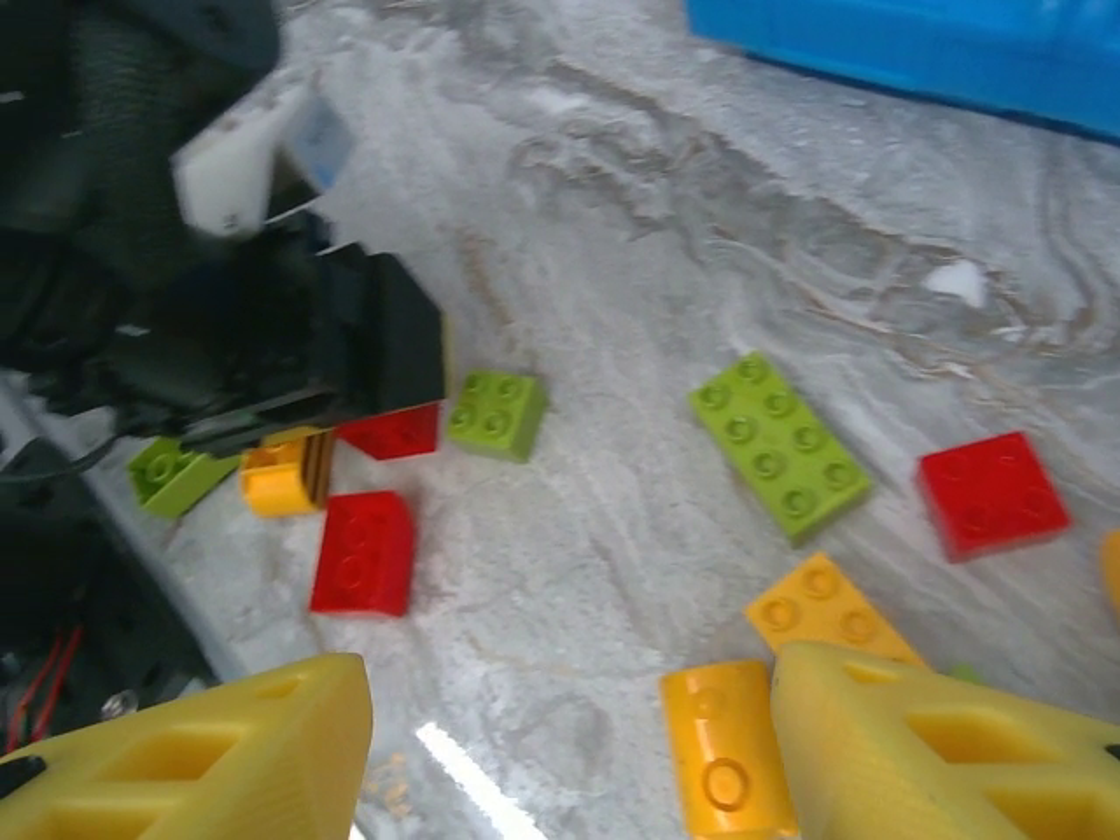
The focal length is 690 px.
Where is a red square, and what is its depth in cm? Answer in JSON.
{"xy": [993, 494], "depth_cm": 20.4}
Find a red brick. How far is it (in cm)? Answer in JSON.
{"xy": [364, 552], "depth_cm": 26.9}
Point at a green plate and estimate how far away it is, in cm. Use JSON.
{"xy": [779, 441], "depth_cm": 23.2}
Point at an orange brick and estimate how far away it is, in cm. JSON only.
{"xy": [721, 762], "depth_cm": 18.9}
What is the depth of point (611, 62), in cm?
36.7
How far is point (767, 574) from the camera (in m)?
0.23
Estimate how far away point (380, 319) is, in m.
0.23
